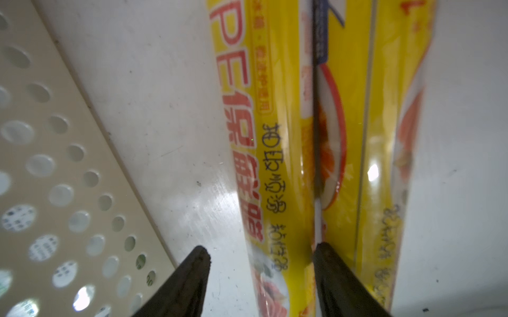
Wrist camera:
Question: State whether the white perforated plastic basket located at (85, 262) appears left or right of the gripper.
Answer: left

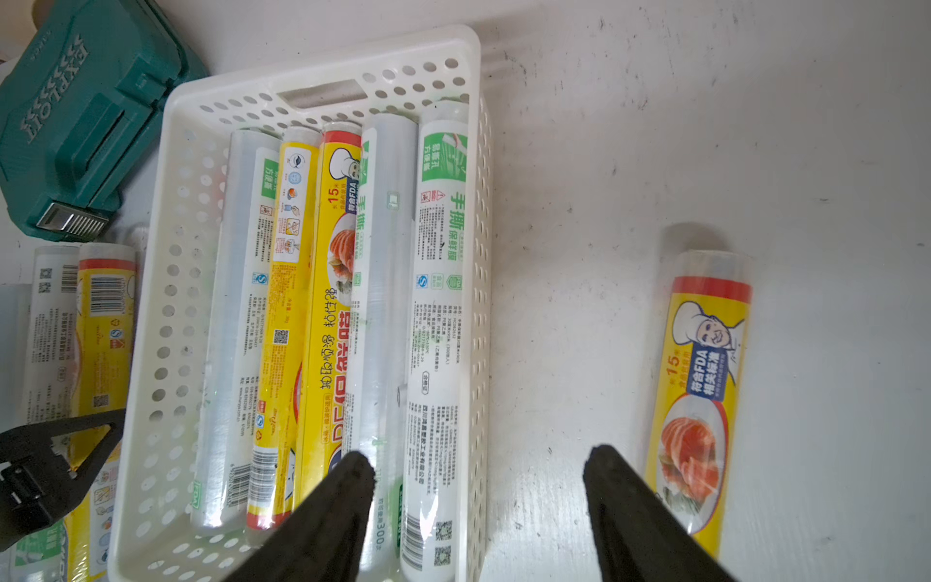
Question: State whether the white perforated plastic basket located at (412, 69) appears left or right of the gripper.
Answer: left

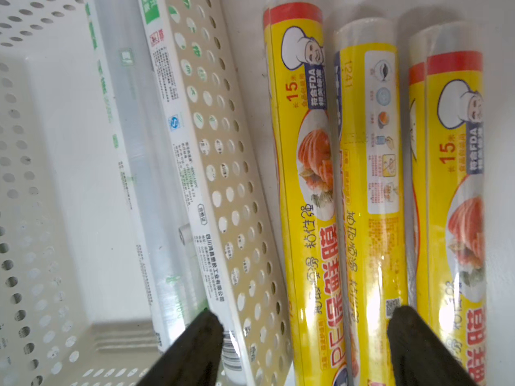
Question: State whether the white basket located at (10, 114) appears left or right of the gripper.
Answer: left

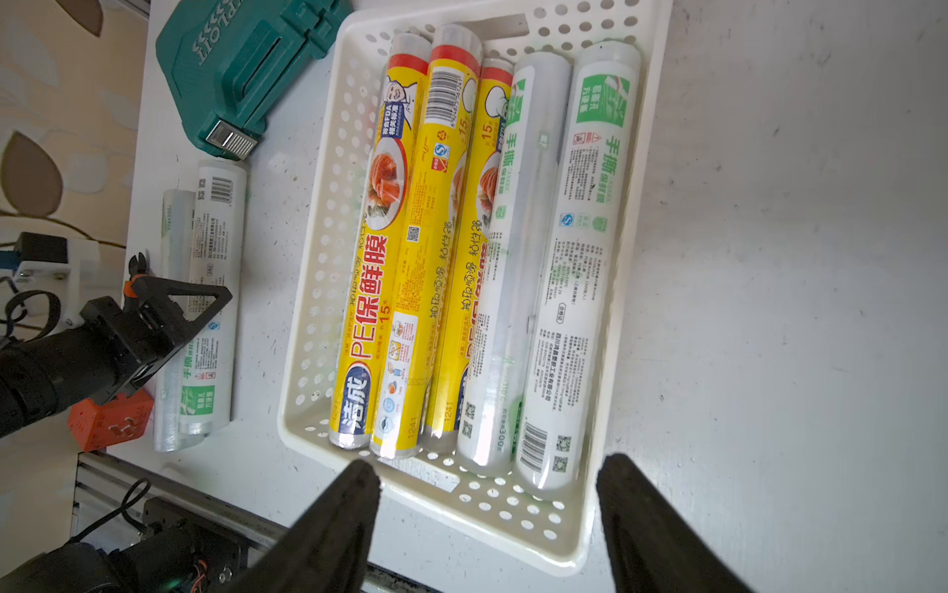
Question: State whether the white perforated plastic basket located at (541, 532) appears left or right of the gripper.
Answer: right

